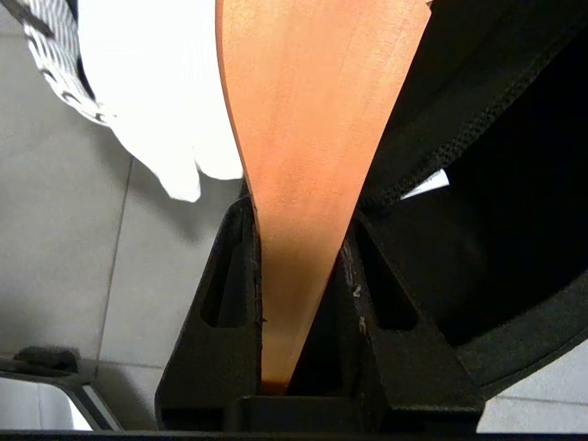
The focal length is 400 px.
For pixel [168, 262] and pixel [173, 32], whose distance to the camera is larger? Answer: Pixel [168, 262] is further.
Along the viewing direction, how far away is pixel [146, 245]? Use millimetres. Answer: I'd estimate 646 millimetres.
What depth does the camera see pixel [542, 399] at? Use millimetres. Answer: Depth: 641 millimetres.
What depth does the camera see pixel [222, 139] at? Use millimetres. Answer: Around 355 millimetres.
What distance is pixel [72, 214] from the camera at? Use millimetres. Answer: It's roughly 649 millimetres from the lens.
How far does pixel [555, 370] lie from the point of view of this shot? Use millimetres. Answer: Close to 654 millimetres.
